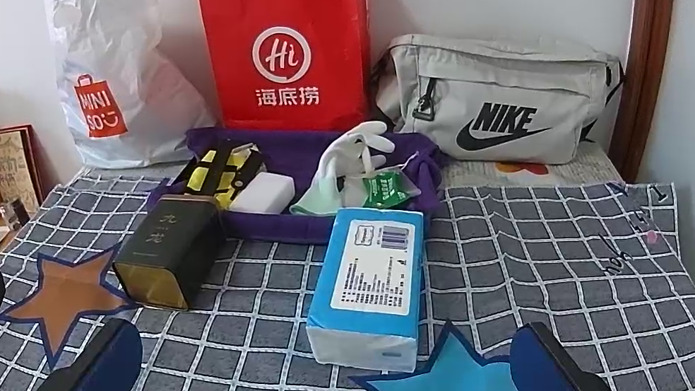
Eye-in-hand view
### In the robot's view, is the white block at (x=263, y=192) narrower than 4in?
Yes

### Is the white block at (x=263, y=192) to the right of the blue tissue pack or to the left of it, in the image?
Left

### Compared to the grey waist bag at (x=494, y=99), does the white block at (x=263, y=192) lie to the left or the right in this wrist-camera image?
Left

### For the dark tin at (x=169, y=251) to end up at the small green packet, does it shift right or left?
Right

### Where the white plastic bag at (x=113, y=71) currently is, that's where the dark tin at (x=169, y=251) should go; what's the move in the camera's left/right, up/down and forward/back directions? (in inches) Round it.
Left 6in, then up 9in, then forward 5in

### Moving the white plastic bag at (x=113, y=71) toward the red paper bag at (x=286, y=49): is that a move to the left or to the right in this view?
Right

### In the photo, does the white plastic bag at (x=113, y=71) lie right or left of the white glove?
Left

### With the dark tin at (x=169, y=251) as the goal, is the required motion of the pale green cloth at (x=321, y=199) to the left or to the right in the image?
Left

